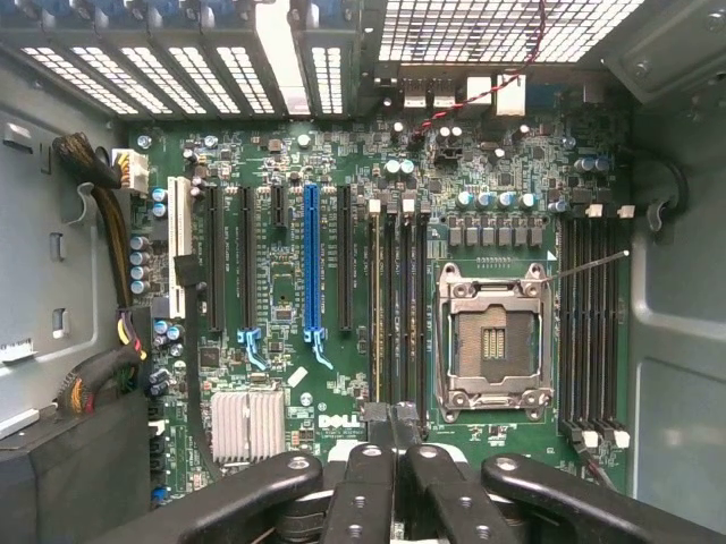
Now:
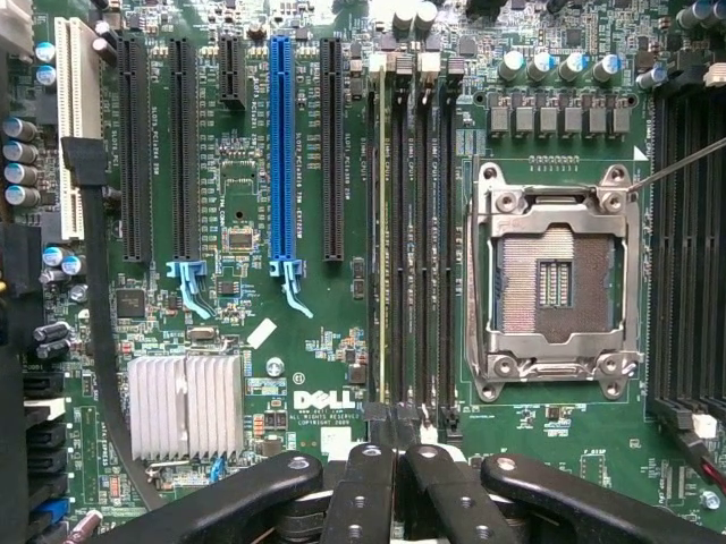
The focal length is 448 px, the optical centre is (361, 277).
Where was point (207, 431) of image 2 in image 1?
[262, 442]
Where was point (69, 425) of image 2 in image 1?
[167, 438]
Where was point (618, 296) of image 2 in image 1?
[537, 351]
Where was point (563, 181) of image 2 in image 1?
[499, 275]
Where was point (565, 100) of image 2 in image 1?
[500, 221]
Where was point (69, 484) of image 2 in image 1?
[167, 478]
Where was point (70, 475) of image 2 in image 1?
[168, 472]
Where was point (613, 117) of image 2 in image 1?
[531, 233]
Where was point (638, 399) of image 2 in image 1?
[552, 420]
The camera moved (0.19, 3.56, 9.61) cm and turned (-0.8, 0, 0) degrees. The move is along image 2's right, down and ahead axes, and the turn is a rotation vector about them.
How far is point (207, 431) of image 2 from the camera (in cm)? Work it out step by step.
Same point in image 1: (262, 442)
Lens distortion: small
Corrected for the turn = (262, 442) rotated by (0.8, 0, 0) degrees = (262, 435)
Parallax in x = 262 - 207 = 55 px
Pixels from centre = 262 - 361 = -99 px
Depth = (focal length * move right - pixels from centre * move ahead) / parallax = (448 * 0.19 - (-99) * 9.61) / 55 = (85.12 - (-951.39)) / 55 = 1036.51 / 55 = 18.8 cm
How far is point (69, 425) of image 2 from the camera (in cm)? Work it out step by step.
Same point in image 1: (167, 438)
Lens distortion: small
Corrected for the turn = (167, 438) rotated by (0.8, 0, 0) degrees = (168, 431)
Parallax in x = 168 - 69 = 99 px
Pixels from centre = 168 - 361 = -193 px
Depth = (focal length * move right - pixels from centre * move ahead) / parallax = (448 * 0.19 - (-193) * 9.61) / 99 = (85.12 - (-1854.73)) / 99 = 1939.85 / 99 = 19.6 cm
